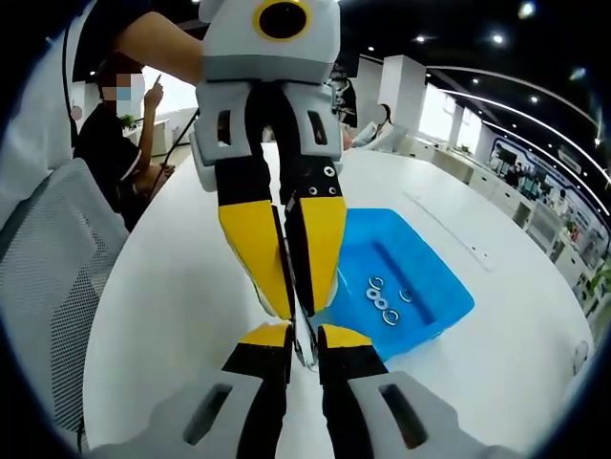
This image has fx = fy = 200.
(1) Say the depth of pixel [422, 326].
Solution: 6.6 in
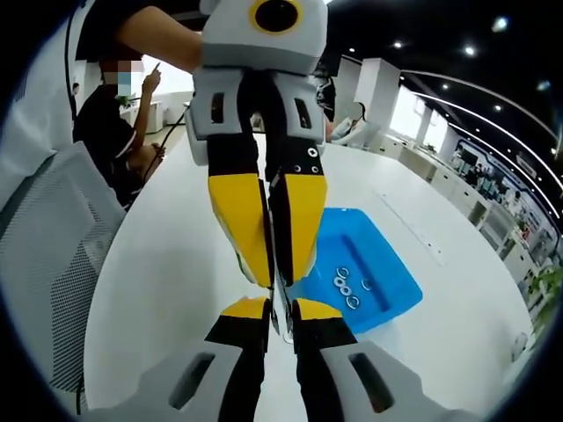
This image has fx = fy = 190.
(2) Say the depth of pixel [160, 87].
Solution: 112.0 in
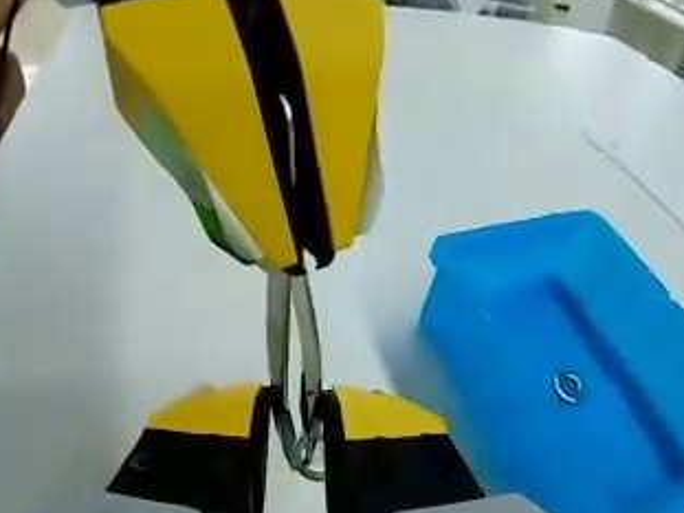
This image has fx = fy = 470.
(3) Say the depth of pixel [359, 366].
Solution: 8.7 in
